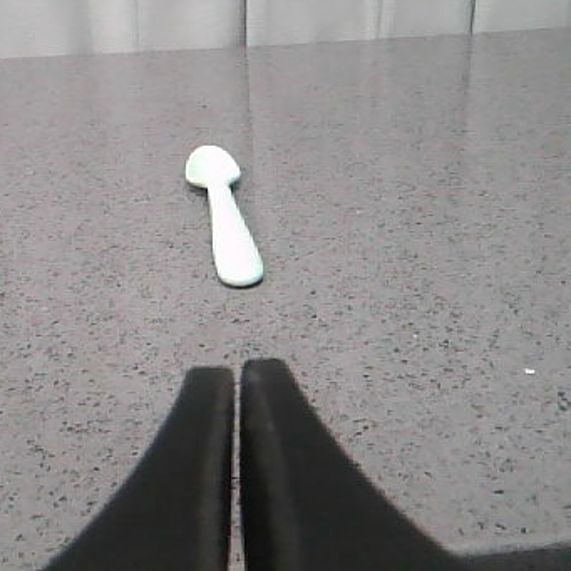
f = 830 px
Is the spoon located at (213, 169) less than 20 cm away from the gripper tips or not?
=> no
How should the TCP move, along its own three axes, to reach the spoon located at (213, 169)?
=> 0.5 cm to the left; 8.7 cm down; 36.3 cm forward
